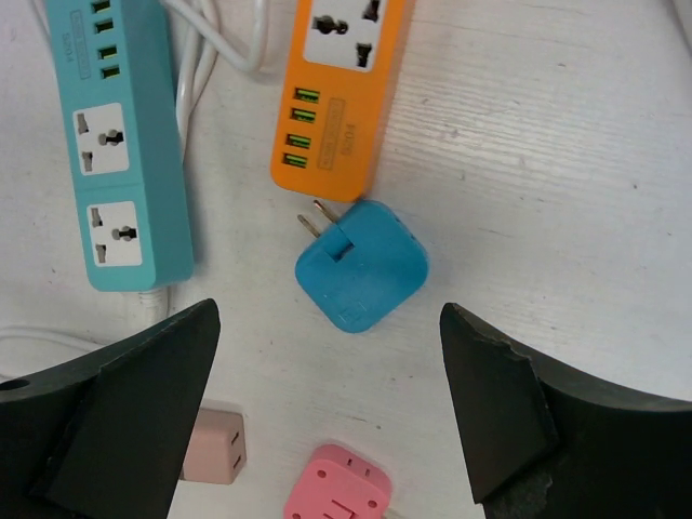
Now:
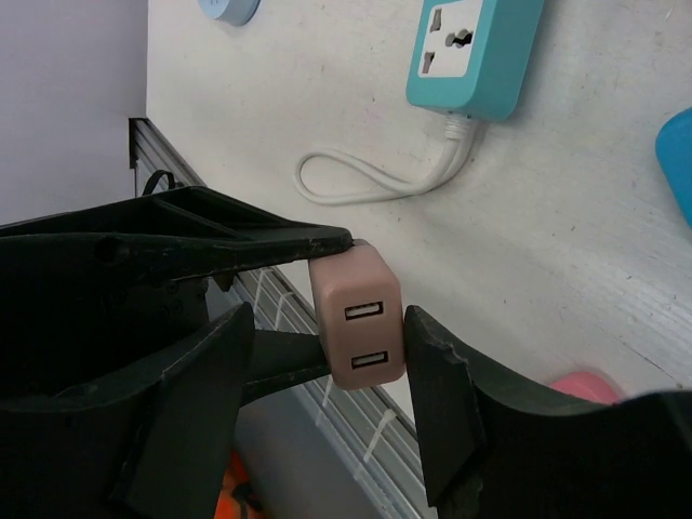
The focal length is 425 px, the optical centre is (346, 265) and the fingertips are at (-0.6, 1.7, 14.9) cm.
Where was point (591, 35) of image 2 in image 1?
[229, 203]
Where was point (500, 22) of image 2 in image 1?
[156, 215]
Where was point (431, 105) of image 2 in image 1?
[119, 289]
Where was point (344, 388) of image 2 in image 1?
out of view
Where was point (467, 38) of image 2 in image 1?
[132, 232]
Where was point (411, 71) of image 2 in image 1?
[87, 259]
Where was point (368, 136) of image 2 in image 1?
[61, 307]
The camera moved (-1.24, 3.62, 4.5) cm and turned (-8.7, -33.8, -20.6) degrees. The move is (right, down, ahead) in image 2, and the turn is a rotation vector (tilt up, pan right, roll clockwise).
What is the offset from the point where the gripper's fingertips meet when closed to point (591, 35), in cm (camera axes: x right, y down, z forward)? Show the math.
Match in image 1: (229, 203)
Lens distortion: small
Corrected for the turn = (229, 203) rotated by (8.7, 33.8, 20.6) degrees = (528, 139)
Shift in y = 139 - 35 = 104 px
Pixels from centre = 139 - 265 = -126 px
Depth = (focal length * move down - pixels from centre * move ahead) / shift = (425 * 3.62 - (-126) * 4.5) / 104 = (1538.5 - (-567)) / 104 = 2105.5 / 104 = 20.2 cm
Right of the camera ~ 11.8 cm
Down from the camera ~ -11.1 cm
From the fingertips = (right, down, depth) - fingertips = (11.8, -11.1, 20.2) - (-0.6, 1.7, 14.9) = (12.4, -12.8, 5.3) cm
Between the fingers? no
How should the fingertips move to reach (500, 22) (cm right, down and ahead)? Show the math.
Match in image 1: (156, 215)
Lens distortion: small
Corrected for the turn = (156, 215) rotated by (8.7, 33.8, 20.6) degrees = (453, 135)
Shift in y = 135 - 22 = 113 px
Pixels from centre = 135 - 265 = -130 px
Depth = (focal length * move down - pixels from centre * move ahead) / shift = (425 * 3.62 - (-130) * 4.5) / 113 = (1538.5 - (-585)) / 113 = 2123.5 / 113 = 18.8 cm
Right of the camera ~ 6.9 cm
Down from the camera ~ -10.9 cm
From the fingertips = (right, down, depth) - fingertips = (6.9, -10.9, 18.8) - (-0.6, 1.7, 14.9) = (7.5, -12.6, 3.9) cm
Between the fingers? no
